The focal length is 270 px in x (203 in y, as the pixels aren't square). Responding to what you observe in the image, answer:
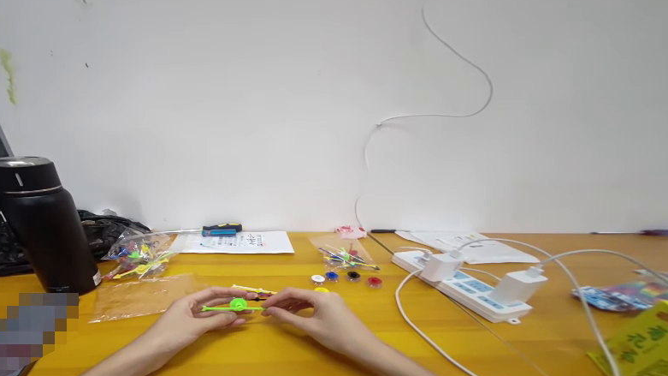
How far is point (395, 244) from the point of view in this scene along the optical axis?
74.0cm

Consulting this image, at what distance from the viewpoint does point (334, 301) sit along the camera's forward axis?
0.314 metres

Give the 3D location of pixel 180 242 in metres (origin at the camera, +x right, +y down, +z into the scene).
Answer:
(-0.340, 0.158, 0.533)

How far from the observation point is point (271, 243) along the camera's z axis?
1.996 ft

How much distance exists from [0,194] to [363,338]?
48.7 cm

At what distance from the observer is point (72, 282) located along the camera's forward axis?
288mm

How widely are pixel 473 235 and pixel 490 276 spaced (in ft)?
0.850

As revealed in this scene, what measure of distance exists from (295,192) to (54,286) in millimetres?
551

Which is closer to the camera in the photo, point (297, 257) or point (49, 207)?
point (49, 207)

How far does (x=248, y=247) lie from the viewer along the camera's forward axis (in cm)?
57.2

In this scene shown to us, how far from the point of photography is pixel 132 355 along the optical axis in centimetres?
18.5

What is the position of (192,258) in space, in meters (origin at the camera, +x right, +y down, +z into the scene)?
(-0.283, 0.187, 0.482)

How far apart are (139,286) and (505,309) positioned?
0.577 m

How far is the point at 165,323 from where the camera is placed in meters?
0.232

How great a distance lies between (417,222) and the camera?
0.822 metres

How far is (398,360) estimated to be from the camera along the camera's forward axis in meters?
0.267

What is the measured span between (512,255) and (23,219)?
3.168 feet

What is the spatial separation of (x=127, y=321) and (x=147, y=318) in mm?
26

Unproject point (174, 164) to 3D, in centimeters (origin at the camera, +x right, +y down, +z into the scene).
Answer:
(-36.4, -8.4, 58.5)
